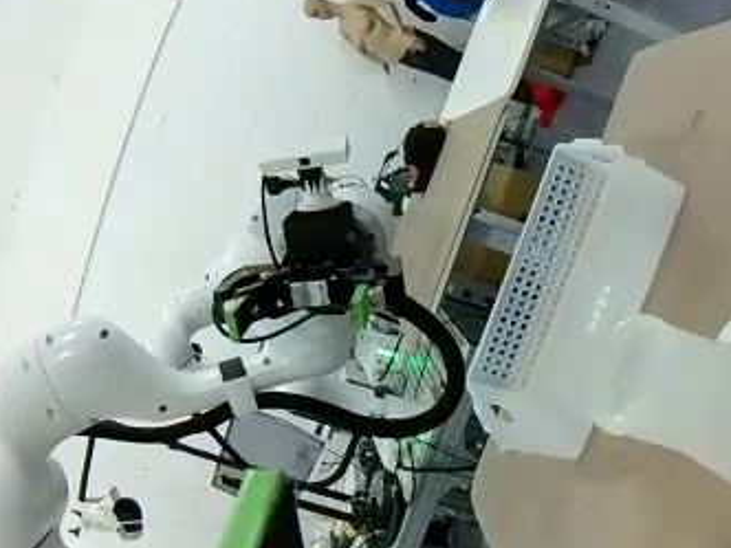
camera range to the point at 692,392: 10.7 inches
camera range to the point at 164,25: 158.7 inches
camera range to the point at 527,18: 66.4 inches
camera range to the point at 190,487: 156.3 inches
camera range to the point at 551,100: 159.9 inches
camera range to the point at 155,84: 161.3 inches
